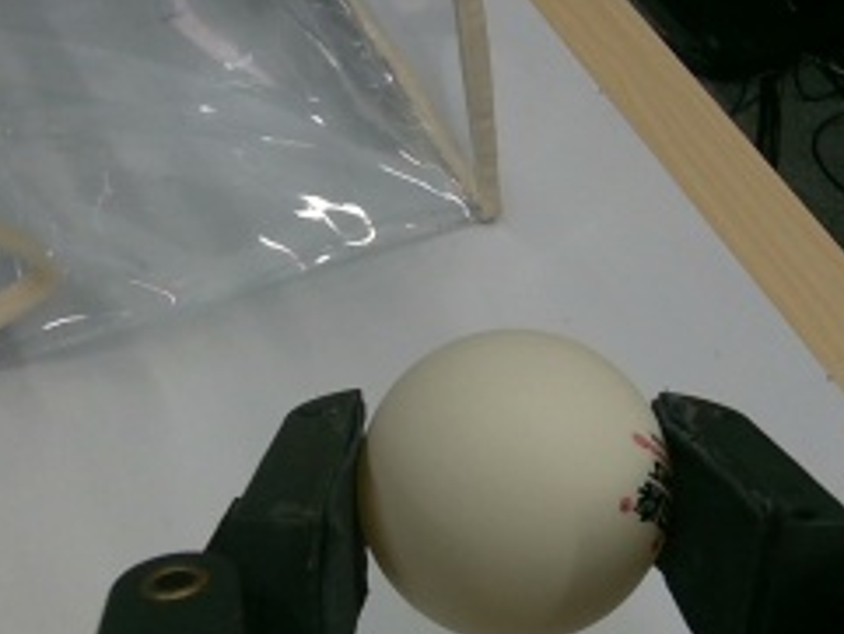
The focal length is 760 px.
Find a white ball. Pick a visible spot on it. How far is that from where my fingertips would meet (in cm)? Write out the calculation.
Where the fingertips would meet: pixel (507, 453), depth ≈ 11.2 cm
White ball: pixel (513, 460), depth ≈ 8.3 cm
Ahead = object depth − fingertip depth = 8.3 − 11.2 = -2.9 cm
Right of the fingertips ≈ -0.2 cm
Down from the fingertips ≈ -0.1 cm
Distance = √(ahead² + right² + down²) = √((-2.9)² + (-0.2)² + (-0.1)²) = 2.9 cm
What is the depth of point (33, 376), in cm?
27.4
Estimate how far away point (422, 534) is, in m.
0.085
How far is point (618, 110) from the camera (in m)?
0.420
